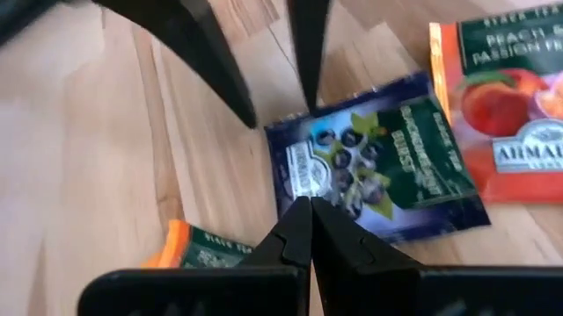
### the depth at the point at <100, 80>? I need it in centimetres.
20.9 centimetres

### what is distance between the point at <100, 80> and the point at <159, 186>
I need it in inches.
4.5 inches

